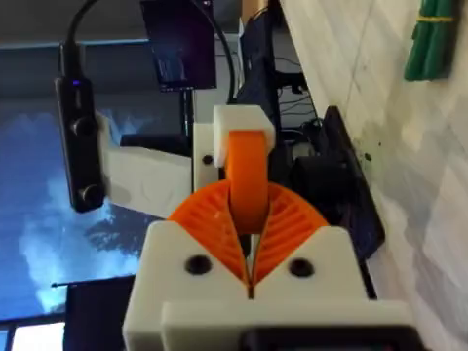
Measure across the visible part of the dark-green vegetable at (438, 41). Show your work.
Actual size ~ 3.1 cm
Opposite edges: (412, 36), (455, 44)
Size in the image = sqrt((455 - 412)**2 + (44 - 36)**2) = 44 px
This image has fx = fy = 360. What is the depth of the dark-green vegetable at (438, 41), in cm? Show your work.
Distance = focal length * actual size / size in the image = 360 * 3.1 / 44 = 25.4 cm
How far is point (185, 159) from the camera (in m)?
0.302
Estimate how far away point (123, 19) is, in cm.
290.3
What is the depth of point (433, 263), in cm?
30.4
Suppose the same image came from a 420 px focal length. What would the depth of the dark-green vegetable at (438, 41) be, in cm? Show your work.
Distance = focal length * actual size / size in the image = 420 * 3.1 / 44 = 29.6 cm
